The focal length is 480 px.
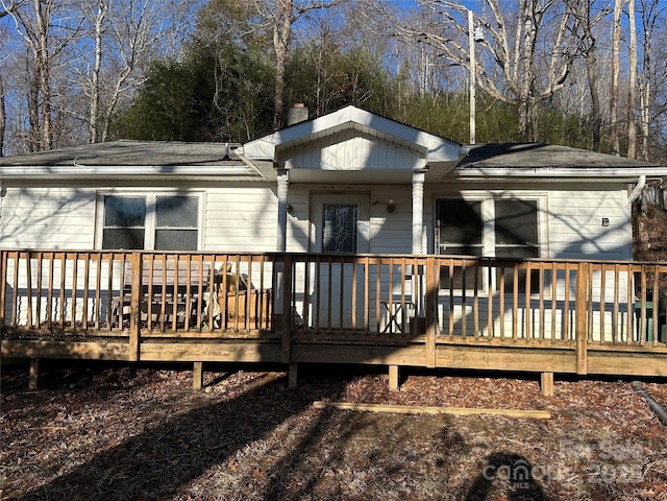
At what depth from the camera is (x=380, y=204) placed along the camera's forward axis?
7.33m

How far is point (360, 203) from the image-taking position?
24.4 ft

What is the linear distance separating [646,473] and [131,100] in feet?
70.1

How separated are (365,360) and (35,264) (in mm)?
5413

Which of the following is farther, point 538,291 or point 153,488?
point 538,291

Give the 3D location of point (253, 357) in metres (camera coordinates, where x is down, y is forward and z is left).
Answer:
(1.20, 5.41, 0.90)

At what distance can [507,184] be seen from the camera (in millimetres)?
7105

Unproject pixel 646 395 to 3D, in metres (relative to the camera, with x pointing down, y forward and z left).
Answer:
(1.53, 5.09, -3.31)

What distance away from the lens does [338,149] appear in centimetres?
618

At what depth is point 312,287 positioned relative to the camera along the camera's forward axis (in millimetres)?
7273

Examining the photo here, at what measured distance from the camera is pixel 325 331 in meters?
5.38

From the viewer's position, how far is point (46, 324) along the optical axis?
18.0 ft

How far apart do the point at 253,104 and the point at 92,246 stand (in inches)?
456

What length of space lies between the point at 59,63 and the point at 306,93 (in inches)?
406

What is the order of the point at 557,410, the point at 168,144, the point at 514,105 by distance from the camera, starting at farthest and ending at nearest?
the point at 514,105
the point at 168,144
the point at 557,410

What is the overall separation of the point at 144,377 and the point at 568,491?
15.4 ft

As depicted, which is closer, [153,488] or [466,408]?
[153,488]

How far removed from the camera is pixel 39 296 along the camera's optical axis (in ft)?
17.5

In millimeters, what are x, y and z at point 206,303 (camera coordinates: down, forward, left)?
(734, 6699, 1765)

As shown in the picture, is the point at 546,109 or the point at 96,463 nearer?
the point at 96,463

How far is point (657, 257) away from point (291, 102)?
1363 centimetres

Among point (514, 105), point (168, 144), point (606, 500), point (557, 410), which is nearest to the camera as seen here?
point (606, 500)

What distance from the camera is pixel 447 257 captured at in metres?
5.23
